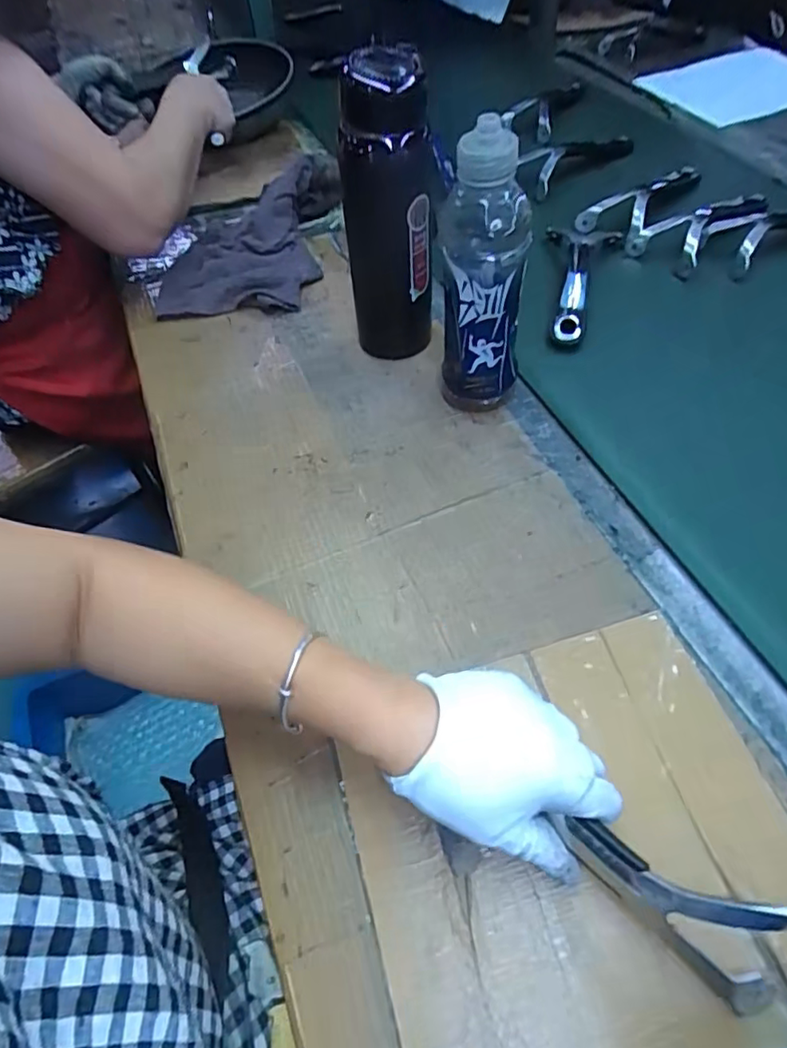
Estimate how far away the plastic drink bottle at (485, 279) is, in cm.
46.7
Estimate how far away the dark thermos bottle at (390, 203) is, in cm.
51.7
